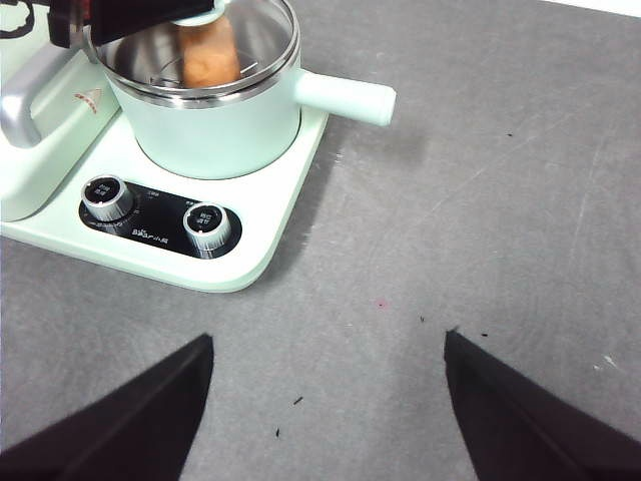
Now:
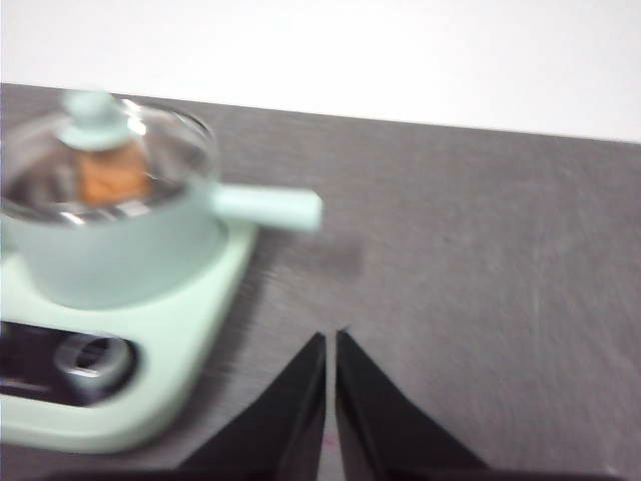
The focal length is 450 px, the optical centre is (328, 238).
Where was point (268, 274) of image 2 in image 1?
[336, 155]
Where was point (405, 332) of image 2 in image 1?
[454, 222]
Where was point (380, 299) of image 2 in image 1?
[435, 189]
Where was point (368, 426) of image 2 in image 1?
on the gripper
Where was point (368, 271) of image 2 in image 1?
[428, 160]
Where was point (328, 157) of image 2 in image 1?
[401, 30]
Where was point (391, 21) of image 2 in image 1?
out of view
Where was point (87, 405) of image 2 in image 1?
[198, 258]
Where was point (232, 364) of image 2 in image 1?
[304, 234]
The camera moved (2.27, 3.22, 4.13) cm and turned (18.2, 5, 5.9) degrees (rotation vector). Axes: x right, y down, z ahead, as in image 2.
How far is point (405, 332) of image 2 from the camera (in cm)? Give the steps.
Same point in image 1: (454, 222)
Lens distortion: small
Without the rotation = (454, 222) rotated by (-18.2, -5, -5.9) degrees = (421, 356)
Parallax in y = 356 - 332 = 24 px
Pixels from centre = 356 - 238 = 118 px
Depth = (focal length * move down - pixels from centre * move ahead) / parallax = (450 * 3.22 - 118 * 4.13) / 24 = (1449 - 487.34) / 24 = 961.66 / 24 = 40.1 cm
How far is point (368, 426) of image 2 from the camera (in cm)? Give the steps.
Same point in image 1: it moves with the camera, so can't triangulate
Depth by eye ~ 7.7 cm
